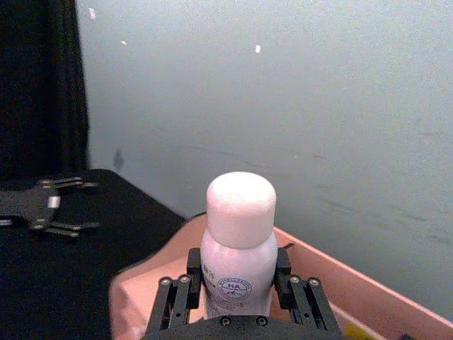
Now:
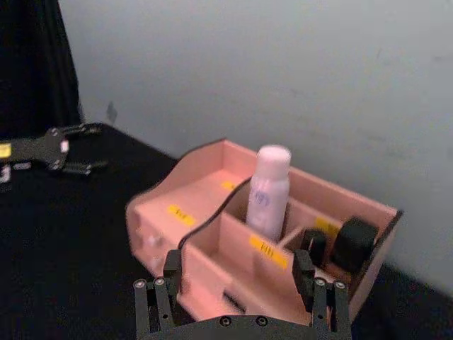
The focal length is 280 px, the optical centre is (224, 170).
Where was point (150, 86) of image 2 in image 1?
[159, 137]
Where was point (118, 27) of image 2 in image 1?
[134, 79]
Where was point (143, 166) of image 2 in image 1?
[142, 222]
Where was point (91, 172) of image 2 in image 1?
[79, 233]
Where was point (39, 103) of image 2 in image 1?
[48, 147]
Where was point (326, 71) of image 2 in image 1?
[353, 137]
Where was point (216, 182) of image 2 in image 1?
hidden
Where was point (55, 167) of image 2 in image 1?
[38, 226]
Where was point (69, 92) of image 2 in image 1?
[79, 137]
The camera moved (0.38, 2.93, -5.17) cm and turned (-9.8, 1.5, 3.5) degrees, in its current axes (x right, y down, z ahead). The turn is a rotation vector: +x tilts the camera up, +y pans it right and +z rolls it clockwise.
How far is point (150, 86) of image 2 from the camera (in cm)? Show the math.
Same point in image 1: (159, 137)
Lens distortion: small
Without the rotation = (159, 137) rotated by (9.8, -1.5, -3.5) degrees = (145, 91)
Disparity in x = 145 - 150 = -5 px, too small to triangulate
Estimated depth ≈ 68.9 cm
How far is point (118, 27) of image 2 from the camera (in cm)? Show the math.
Same point in image 1: (134, 79)
Lens distortion: small
Without the rotation = (134, 79) rotated by (9.8, -1.5, -3.5) degrees = (111, 28)
Disparity in x = 111 - 118 = -7 px, too small to triangulate
Estimated depth ≈ 69.5 cm
